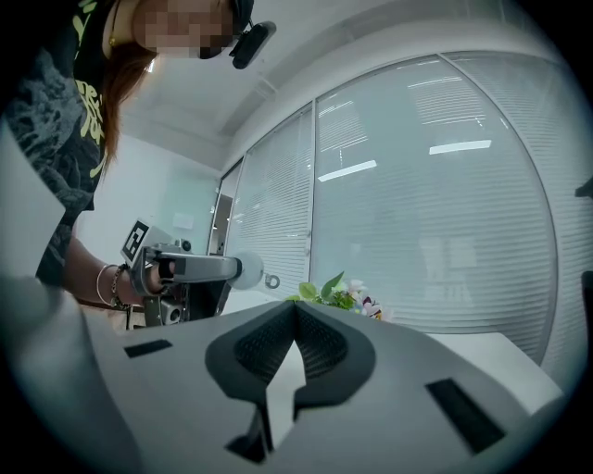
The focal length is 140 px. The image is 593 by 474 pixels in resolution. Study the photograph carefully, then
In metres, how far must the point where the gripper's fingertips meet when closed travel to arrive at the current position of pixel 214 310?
0.144

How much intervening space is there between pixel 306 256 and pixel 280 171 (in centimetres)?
71.3

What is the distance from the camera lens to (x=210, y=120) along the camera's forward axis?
205.4 cm

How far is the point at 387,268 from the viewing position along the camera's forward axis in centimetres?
45.1

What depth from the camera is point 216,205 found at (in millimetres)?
2107

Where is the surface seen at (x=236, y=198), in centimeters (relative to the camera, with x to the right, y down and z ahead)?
(-68.5, -40.7, 149.4)

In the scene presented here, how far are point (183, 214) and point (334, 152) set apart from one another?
2136mm

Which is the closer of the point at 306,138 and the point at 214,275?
the point at 214,275

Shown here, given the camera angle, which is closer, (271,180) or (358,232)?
(358,232)

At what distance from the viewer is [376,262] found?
1.576 ft

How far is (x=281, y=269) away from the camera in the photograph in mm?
793

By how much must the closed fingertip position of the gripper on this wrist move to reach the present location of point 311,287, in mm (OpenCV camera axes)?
(41, 69, 201)

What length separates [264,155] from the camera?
1.299m

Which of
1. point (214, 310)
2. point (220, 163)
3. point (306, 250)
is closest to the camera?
point (214, 310)

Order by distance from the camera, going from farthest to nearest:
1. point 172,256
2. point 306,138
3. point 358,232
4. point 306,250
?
point 306,138 > point 306,250 > point 358,232 > point 172,256

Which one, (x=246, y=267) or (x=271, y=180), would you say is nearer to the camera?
(x=246, y=267)

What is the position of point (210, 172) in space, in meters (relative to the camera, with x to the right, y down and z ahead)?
(-1.500, -1.076, 2.097)

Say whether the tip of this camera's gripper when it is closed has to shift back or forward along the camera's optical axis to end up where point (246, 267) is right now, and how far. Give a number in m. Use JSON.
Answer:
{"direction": "forward", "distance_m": 0.048}

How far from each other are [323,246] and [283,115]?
146.5 cm

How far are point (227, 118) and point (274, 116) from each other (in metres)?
1.458

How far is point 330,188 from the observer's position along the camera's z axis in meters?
0.686

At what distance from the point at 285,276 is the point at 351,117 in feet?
3.392

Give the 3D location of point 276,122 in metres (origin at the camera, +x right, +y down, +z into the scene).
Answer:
(-0.218, -1.201, 1.259)

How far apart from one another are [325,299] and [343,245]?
0.345m

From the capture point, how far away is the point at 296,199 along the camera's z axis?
83.1 cm

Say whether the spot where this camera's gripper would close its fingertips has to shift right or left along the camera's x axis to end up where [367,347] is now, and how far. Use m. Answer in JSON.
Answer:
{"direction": "right", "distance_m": 0.040}

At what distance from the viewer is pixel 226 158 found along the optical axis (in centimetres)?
232.0
